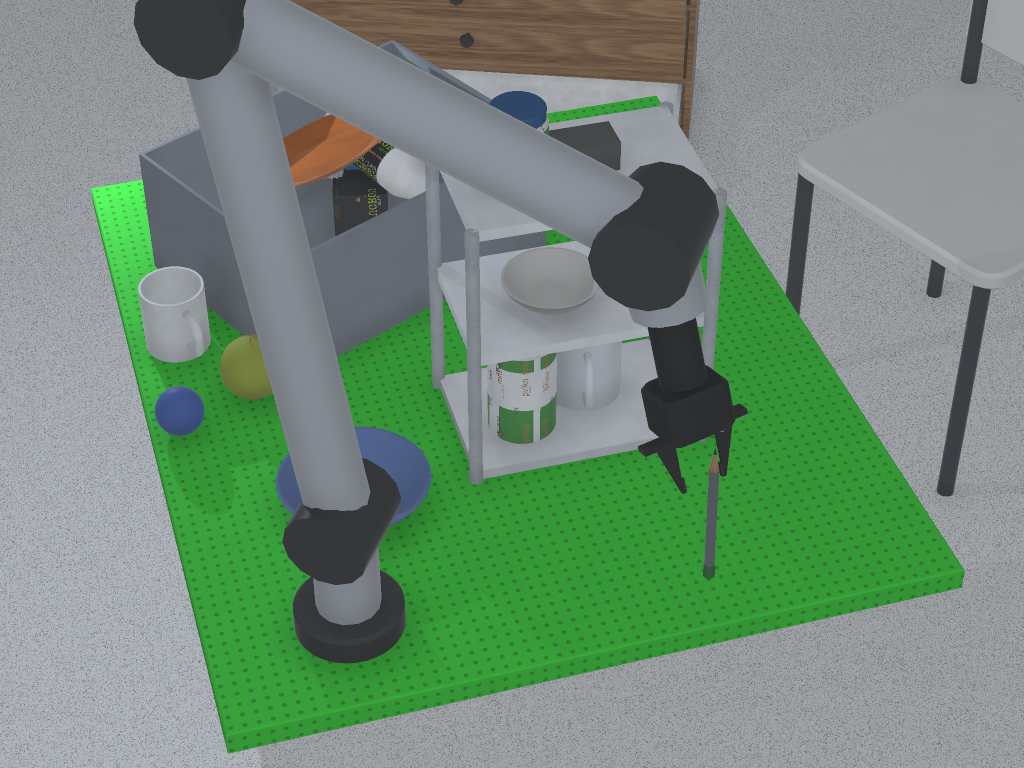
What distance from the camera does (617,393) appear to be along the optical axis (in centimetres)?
241.1

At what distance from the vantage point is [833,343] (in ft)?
12.195

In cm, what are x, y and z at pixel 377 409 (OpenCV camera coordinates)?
(-15.7, 3.0, 241.7)

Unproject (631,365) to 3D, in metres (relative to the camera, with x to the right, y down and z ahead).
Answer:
(0.142, -0.022, 2.458)

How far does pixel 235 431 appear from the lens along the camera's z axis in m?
2.388

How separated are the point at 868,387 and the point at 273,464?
1563 millimetres

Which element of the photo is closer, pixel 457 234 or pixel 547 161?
pixel 547 161

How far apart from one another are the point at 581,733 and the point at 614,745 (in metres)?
0.053

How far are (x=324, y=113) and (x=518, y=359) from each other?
59.9cm

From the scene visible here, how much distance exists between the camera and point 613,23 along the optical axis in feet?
12.639

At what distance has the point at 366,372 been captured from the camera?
97.20 inches

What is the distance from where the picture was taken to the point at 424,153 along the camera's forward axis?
171.7cm

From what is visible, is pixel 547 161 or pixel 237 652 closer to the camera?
pixel 547 161

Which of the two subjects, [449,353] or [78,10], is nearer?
[449,353]

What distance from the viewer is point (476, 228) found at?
2.109m

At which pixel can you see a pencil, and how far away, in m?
[711, 519], 1.880 m

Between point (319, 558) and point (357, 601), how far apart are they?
81 millimetres

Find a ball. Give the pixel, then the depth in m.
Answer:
(179, 410), 2.345 m

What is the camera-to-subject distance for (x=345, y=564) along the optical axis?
2025mm
